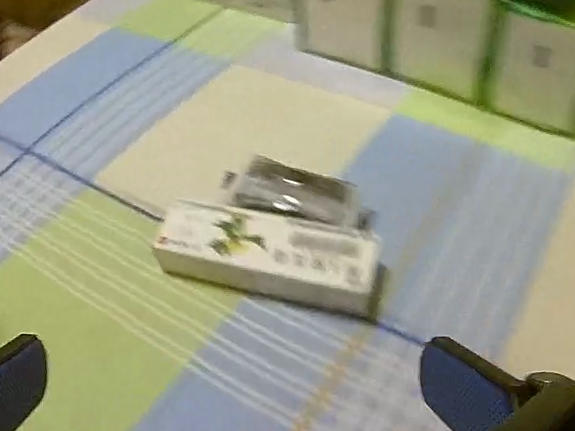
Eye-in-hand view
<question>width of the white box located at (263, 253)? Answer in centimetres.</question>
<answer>~4.6 centimetres</answer>
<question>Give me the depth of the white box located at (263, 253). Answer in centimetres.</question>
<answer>~32.7 centimetres</answer>
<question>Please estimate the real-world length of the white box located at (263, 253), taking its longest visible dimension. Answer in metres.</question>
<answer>~0.127 metres</answer>
